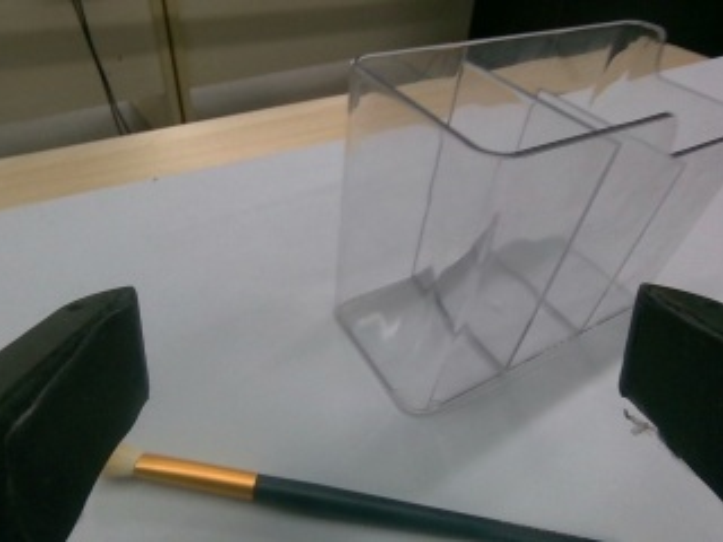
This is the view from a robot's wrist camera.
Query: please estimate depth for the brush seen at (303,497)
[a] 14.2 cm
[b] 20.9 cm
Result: [a]
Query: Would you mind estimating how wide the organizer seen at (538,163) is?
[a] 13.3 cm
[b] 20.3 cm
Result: [a]
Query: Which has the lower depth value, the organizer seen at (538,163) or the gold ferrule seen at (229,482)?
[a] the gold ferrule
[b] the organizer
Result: [b]
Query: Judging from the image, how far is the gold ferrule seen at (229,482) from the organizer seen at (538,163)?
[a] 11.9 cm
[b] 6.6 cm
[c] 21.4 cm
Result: [a]
